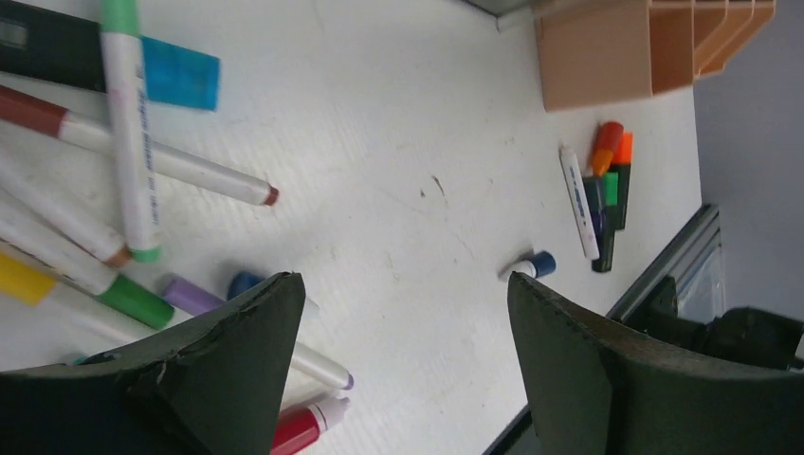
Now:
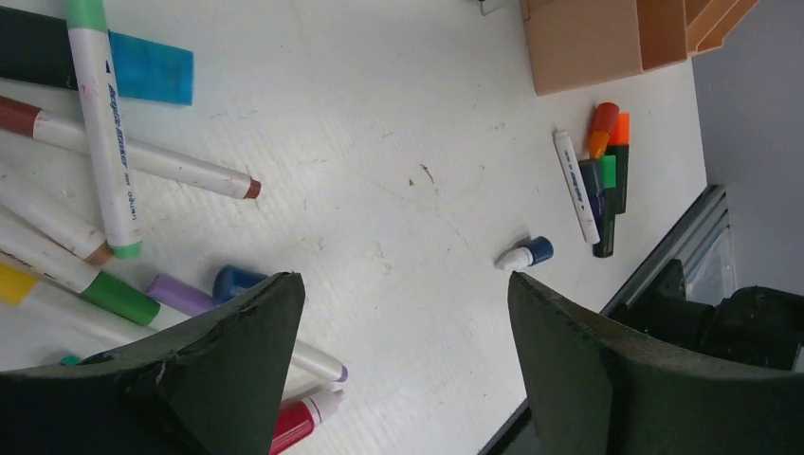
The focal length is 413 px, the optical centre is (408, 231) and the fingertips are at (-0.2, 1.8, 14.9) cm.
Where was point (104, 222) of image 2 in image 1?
[125, 225]
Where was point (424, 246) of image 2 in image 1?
[432, 257]
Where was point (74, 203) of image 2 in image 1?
[95, 205]
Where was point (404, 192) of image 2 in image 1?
[415, 203]
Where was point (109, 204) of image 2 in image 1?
[132, 207]
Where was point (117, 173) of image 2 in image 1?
[141, 177]
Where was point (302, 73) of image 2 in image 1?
[324, 82]
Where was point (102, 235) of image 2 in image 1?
[122, 238]
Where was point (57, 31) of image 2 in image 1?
[90, 34]
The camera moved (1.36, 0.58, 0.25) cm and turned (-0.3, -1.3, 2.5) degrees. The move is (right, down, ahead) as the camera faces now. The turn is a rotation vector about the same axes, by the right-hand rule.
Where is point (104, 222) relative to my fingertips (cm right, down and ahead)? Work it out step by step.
Match in image 1: (125, 225)
Lens distortion: small
With the camera's turn undone = (125, 225) rotated by (0.3, 1.3, -2.5) degrees = (139, 235)
Disparity in x = 139 - 104 = 35 px
Pixels from centre = 139 - 408 = -269 px
Depth = (focal length × move right - pixels from centre × move ahead) / disparity = (413 × 1.36 - (-269) × 0.25) / 35 = (561.68 - (-67.25)) / 35 = 628.93 / 35 = 18.0 cm
Right of the camera ≈ -13.4 cm
Down from the camera ≈ -0.4 cm
From the fingertips = (right, down, depth) - fingertips = (-13.4, -0.4, 18.0) - (-0.2, 1.8, 14.9) = (-13.2, -2.2, 3.1) cm
Between the fingers? no
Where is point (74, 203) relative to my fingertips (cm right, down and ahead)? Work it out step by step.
Match in image 1: (95, 205)
Lens distortion: small
With the camera's turn undone = (95, 205) rotated by (0.3, 1.3, -2.5) degrees = (109, 217)
Disparity in x = 109 - 74 = 35 px
Pixels from centre = 109 - 408 = -299 px
Depth = (focal length × move right - pixels from centre × move ahead) / disparity = (413 × 1.36 - (-299) × 0.25) / 35 = (561.68 - (-74.75)) / 35 = 636.43 / 35 = 18.2 cm
Right of the camera ≈ -15.0 cm
Down from the camera ≈ -1.3 cm
From the fingertips = (right, down, depth) - fingertips = (-15.0, -1.3, 18.2) - (-0.2, 1.8, 14.9) = (-14.8, -3.1, 3.3) cm
Between the fingers? no
